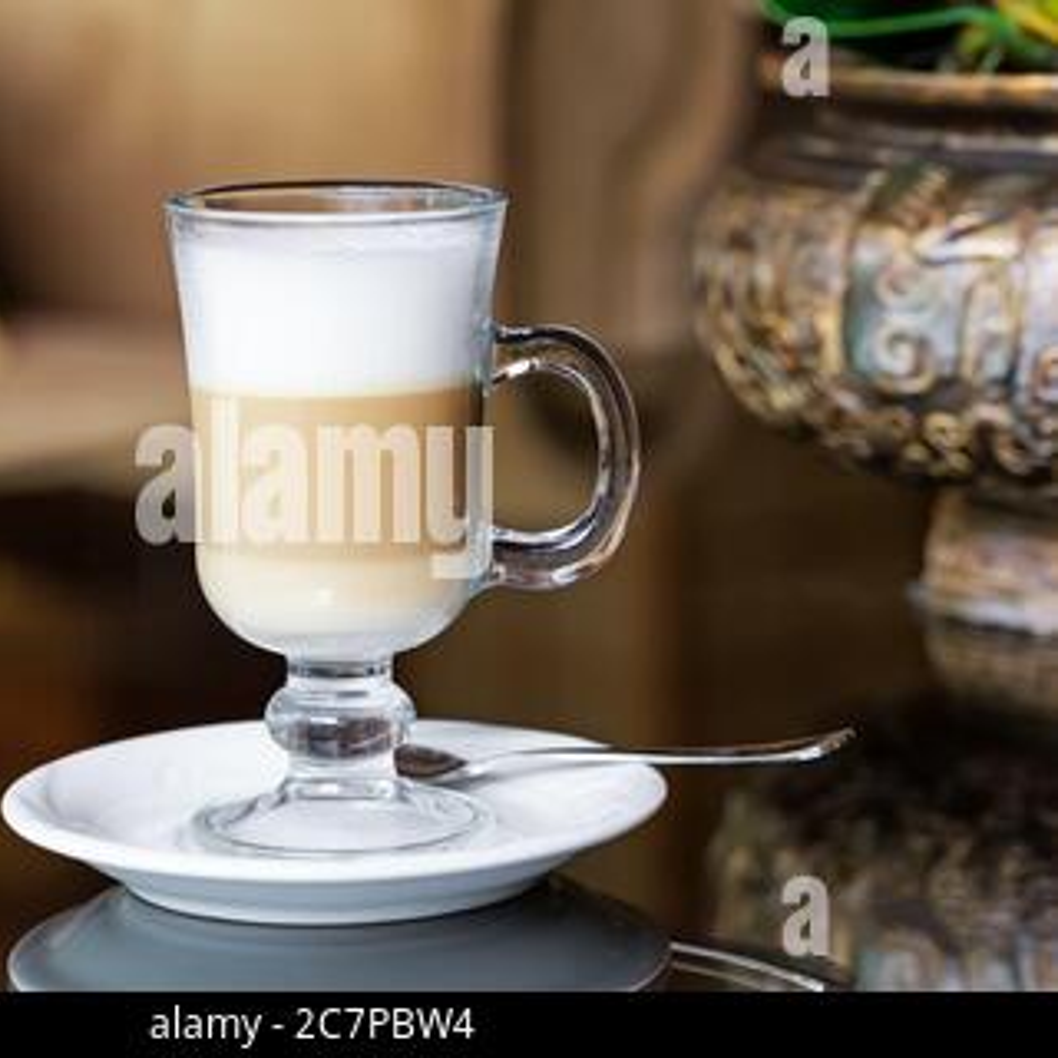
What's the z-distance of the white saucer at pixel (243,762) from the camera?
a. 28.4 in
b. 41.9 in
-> b
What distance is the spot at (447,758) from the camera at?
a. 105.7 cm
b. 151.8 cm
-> a
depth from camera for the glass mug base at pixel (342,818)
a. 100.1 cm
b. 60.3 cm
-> a
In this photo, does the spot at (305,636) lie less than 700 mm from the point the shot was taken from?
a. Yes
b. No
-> b
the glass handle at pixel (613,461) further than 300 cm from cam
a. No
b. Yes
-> a
